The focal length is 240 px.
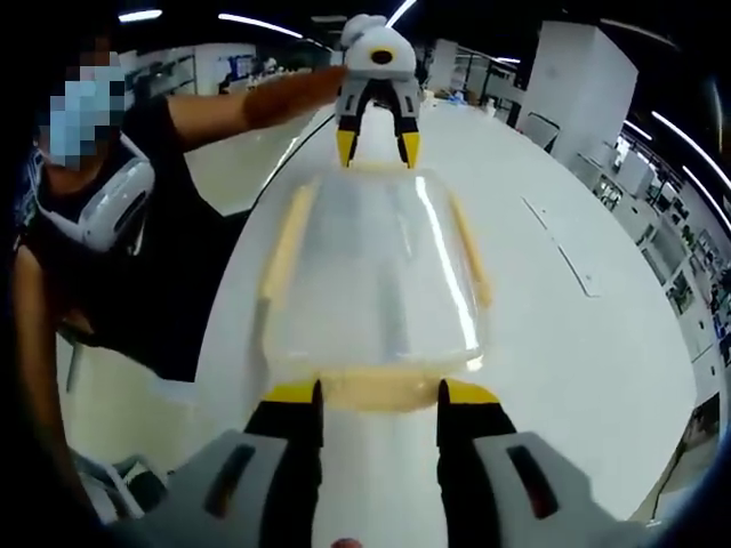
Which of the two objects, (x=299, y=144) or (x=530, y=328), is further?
(x=299, y=144)

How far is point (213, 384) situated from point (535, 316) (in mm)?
392

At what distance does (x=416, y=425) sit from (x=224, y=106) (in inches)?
23.31

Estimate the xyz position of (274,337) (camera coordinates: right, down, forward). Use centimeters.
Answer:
(-9.9, 5.9, 21.6)

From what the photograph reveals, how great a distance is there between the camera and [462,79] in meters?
5.055

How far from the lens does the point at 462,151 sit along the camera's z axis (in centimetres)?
63.0

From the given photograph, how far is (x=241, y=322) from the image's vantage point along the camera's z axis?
234 mm

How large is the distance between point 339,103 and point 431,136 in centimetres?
57.9

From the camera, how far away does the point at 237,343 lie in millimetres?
218

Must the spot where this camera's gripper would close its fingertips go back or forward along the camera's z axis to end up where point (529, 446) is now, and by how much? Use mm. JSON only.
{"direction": "back", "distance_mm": 80}

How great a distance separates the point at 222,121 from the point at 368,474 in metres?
0.586

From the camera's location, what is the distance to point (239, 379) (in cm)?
19.4

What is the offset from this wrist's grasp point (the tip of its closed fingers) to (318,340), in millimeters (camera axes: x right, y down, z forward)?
(-62, 0, 73)

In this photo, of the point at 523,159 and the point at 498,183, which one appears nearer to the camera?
the point at 498,183

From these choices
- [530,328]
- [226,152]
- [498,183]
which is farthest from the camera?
[226,152]

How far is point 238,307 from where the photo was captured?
244mm

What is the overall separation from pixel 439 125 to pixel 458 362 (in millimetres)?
945

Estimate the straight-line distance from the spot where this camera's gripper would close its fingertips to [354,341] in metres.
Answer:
0.080

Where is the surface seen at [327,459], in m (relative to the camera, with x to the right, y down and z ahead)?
(-0.042, 0.156, 0.159)

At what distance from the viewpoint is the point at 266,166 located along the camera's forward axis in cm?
216.5

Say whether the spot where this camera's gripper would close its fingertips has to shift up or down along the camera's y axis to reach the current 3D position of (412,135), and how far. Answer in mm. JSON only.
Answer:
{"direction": "up", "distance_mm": 208}

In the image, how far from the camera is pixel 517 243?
36.6 cm

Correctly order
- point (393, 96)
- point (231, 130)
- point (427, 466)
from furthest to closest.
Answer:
point (231, 130)
point (393, 96)
point (427, 466)

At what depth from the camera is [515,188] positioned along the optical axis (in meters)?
0.512

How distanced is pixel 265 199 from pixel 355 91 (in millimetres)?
250

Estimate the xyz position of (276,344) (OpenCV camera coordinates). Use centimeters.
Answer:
(-9.6, 6.5, 21.1)
